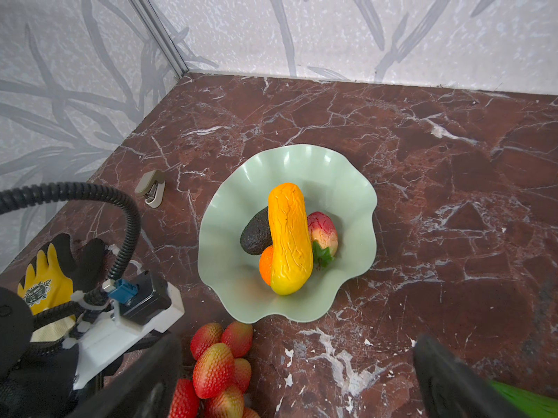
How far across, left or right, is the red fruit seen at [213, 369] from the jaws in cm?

7.0 to the left

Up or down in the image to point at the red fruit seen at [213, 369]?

down

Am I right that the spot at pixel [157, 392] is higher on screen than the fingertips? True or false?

False.

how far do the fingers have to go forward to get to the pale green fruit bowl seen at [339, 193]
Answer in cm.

23.2

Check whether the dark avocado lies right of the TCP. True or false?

False.

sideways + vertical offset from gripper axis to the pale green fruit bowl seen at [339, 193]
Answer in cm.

6.4 to the right; 3.8 down

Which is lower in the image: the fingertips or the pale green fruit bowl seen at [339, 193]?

The fingertips.

